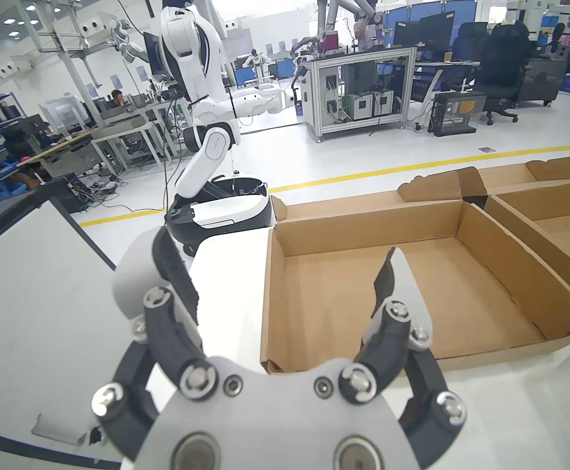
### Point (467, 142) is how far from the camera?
Estimated at 7.3 ft.

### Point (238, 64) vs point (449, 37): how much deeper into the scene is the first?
Depth difference is 7.9 ft.

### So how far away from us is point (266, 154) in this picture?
Roughly 9.1 ft.

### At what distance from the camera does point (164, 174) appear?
Estimated at 9.6 ft.

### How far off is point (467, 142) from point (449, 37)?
Just about 3.7 ft.

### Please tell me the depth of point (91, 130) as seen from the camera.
It's 9.9 ft away.

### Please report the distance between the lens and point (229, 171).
Its depth is about 8.5 ft.

